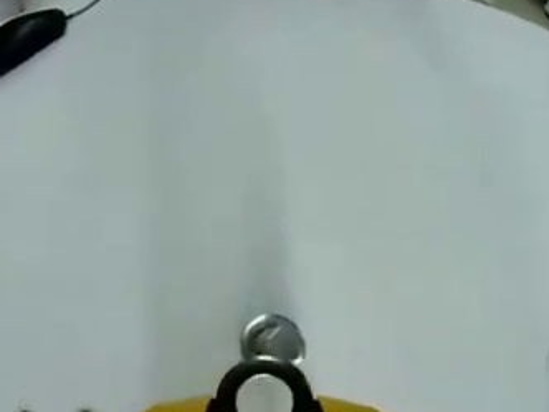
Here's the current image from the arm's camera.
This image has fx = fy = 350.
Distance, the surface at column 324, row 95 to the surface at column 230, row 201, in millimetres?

119

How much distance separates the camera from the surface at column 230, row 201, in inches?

9.0

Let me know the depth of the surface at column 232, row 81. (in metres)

0.266

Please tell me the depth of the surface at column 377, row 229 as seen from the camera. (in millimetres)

234

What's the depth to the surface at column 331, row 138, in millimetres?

256

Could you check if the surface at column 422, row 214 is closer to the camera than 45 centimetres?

Yep

